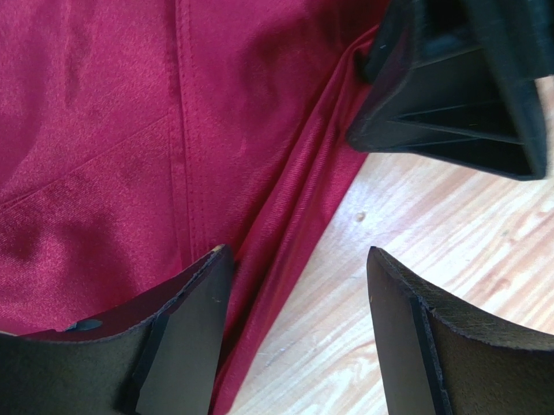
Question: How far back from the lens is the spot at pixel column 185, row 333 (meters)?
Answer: 0.091 meters

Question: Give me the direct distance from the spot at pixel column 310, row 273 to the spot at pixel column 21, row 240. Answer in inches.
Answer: 5.2 inches

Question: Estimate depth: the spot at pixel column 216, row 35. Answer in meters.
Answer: 0.175 meters

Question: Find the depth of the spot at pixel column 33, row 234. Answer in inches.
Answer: 6.8 inches

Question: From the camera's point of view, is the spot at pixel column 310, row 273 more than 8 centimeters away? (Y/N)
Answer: Y

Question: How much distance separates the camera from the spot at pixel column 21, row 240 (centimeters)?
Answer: 17.1 centimeters

